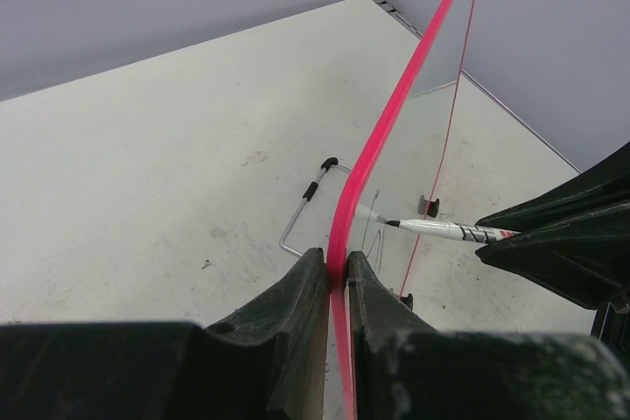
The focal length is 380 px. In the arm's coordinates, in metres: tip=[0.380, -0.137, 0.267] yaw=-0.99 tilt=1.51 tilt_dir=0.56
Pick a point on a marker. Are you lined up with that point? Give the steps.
Marker: at (445, 229)
Spot straight below the gripper: (336, 257)
Gap right in the image ≈ 0.070 m
Gap up in the image ≈ 0.044 m
Image right, in the arm's axes = (cos(yaw), sin(yaw)) = (cos(-0.99), sin(-0.99)) = (0.549, -0.836)
Image up, in the arm's axes = (-sin(yaw), cos(yaw)) = (0.836, 0.549)
Move = gap right · image right + gap up · image up = 0.070 · (0.549, -0.836) + 0.044 · (0.836, 0.549) = (0.075, -0.034) m
Target = tip + move = (0.380, -0.137) + (0.075, -0.034) = (0.455, -0.171) m
Length of the move = √(0.075² + (-0.034)²) = 0.082 m
Lined up (within 0.02 m)? 0.082 ≥ 0.02, so no
